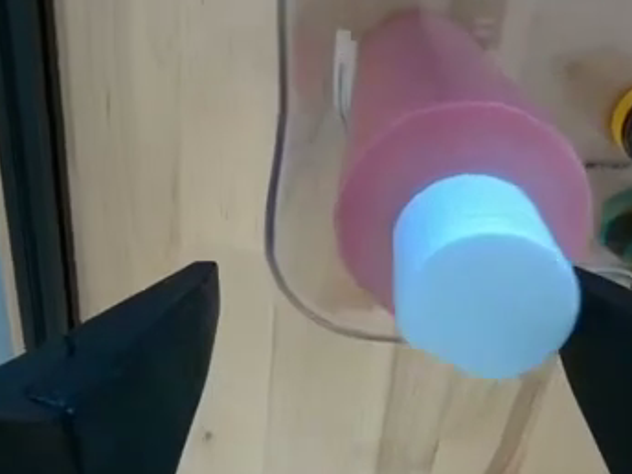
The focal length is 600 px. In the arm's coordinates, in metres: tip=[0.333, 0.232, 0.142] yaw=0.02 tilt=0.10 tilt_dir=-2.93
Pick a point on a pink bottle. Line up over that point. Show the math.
Pink bottle: at (462, 210)
Going straight down, the gripper lands at: (382, 280)
Gap right in the picture ≈ 0.011 m
Gap up in the picture ≈ 0.022 m
Picture right, in the arm's axes = (cos(yaw), sin(yaw)) = (cos(0.02), sin(0.02)) = (1.000, 0.020)
Picture up, in the arm's axes = (-sin(yaw), cos(yaw)) = (-0.020, 1.000)
Move = gap right * picture right + gap up * picture up = 0.011 * (1.000, 0.020) + 0.022 * (-0.020, 1.000) = (0.011, 0.022) m
Target = tip + move = (0.333, 0.232) + (0.011, 0.022) = (0.344, 0.254) m
Distance to move = sqrt(0.011^2 + 0.022^2) = 0.025 m
Lined up before moving (within 0.02 m)? 0.025 >= 0.02, so no
